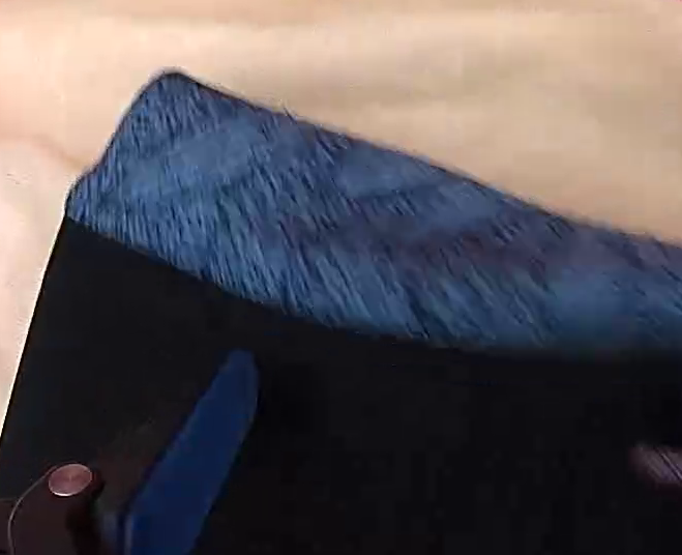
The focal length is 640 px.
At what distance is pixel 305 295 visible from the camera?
14.7 cm

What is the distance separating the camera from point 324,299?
146 mm

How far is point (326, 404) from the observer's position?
138 millimetres

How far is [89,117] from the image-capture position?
219 mm

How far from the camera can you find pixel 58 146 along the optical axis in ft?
0.737

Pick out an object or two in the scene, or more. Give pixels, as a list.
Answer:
- cream undershirt hem [358, 49]
- blue-grey heathered waistband [381, 216]
